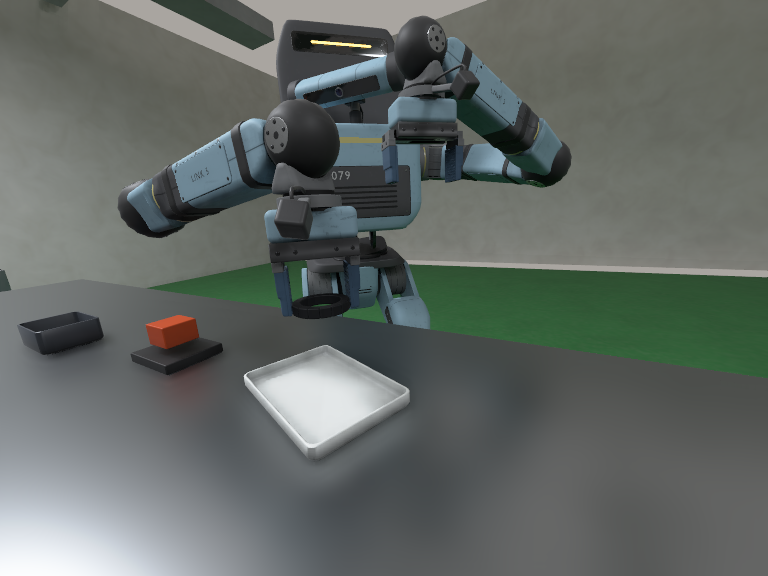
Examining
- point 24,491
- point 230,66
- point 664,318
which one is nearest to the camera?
point 24,491

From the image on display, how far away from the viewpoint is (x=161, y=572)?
197 millimetres

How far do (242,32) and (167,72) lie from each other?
2.040m

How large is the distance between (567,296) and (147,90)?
7.102 meters

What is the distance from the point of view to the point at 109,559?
0.678ft

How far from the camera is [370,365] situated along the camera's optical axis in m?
0.451

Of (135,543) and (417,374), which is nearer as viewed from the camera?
(135,543)

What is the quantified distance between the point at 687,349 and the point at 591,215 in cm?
349.2

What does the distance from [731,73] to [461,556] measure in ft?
21.159

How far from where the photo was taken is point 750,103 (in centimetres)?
391.1

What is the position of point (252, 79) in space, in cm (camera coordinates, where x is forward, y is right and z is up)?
(679.4, -289.9, 459.6)

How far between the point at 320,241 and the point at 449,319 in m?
2.773

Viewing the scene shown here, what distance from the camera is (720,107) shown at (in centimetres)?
404.2

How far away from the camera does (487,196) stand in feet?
18.671

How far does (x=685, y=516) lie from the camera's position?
21.4cm

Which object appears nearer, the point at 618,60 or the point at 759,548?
the point at 759,548

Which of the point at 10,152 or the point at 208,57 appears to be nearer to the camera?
the point at 10,152

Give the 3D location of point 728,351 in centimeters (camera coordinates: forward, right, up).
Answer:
(208.8, 233.3, -43.0)

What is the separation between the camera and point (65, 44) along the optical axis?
14.015 feet

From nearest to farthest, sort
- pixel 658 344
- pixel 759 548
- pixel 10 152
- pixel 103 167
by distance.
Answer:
1. pixel 759 548
2. pixel 658 344
3. pixel 10 152
4. pixel 103 167

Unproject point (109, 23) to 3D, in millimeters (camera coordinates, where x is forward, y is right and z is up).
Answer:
(4657, -4148, 3997)

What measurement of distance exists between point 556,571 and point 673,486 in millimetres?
130

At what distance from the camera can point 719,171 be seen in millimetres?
4180
